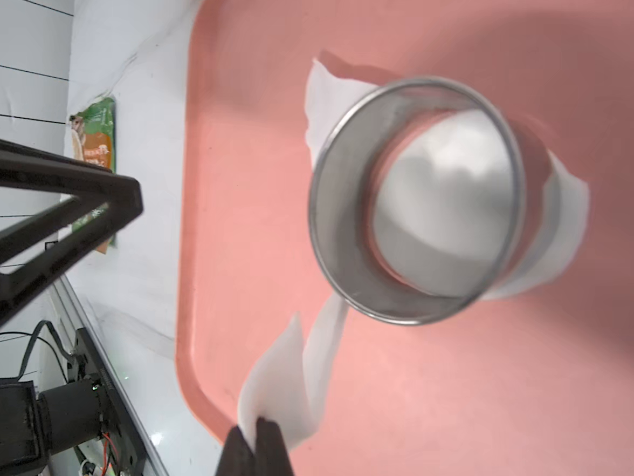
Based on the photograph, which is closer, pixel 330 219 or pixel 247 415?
pixel 247 415

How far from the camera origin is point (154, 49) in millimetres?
298

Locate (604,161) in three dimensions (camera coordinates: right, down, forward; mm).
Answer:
(82, -21, 122)

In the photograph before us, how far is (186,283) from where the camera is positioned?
26.2cm

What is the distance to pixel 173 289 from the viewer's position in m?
0.29

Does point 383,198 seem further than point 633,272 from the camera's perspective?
Yes

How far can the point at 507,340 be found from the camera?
0.14m

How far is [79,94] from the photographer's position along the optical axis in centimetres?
43.0

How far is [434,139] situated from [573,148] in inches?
1.65

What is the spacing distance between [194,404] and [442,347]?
189 millimetres

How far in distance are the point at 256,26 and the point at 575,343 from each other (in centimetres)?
20.4

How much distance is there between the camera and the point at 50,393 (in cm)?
34.1

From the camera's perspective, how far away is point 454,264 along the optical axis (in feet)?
0.48

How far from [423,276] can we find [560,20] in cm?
8.8

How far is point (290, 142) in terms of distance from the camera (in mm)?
197

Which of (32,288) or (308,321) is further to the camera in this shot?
(308,321)

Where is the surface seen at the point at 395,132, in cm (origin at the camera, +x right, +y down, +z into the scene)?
(3.1, -4.1, 15.8)
